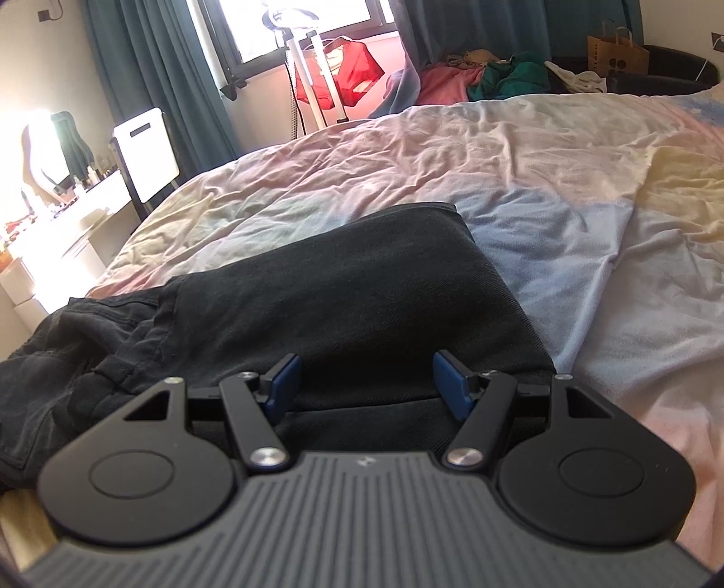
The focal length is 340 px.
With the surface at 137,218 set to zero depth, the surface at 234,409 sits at -165 centimeters.
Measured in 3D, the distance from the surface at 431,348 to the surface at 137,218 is 218 centimeters.
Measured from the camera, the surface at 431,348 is 17 centimeters away.
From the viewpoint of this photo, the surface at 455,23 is 118 centimeters away.
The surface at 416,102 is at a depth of 120 centimeters.
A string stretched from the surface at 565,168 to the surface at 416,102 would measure 102 centimeters.
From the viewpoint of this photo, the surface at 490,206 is 34 centimeters away.
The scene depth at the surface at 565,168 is 36 centimeters.
